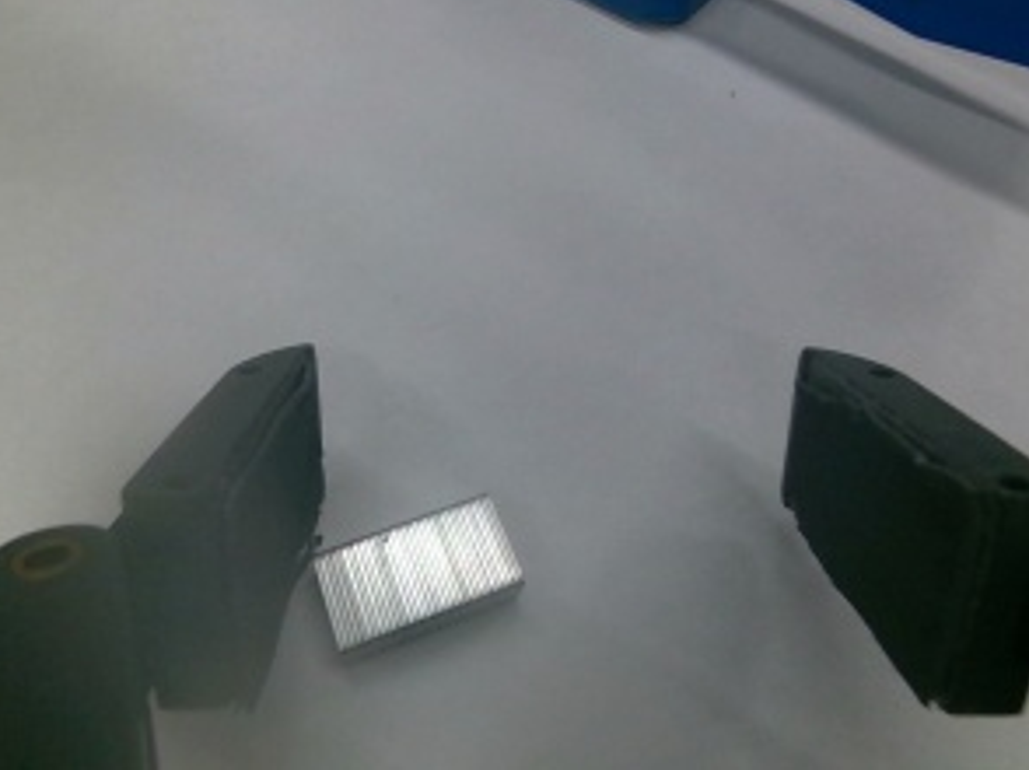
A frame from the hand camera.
**Question:** Before I do anything, I need to know how wide the silver staple strip is.
**Answer:** About 0.013 meters

**Question:** What's the camera depth reading for the silver staple strip?
**Answer:** About 0.097 meters

**Question:** How long is it, the silver staple strip?
**Answer:** About 0.024 meters

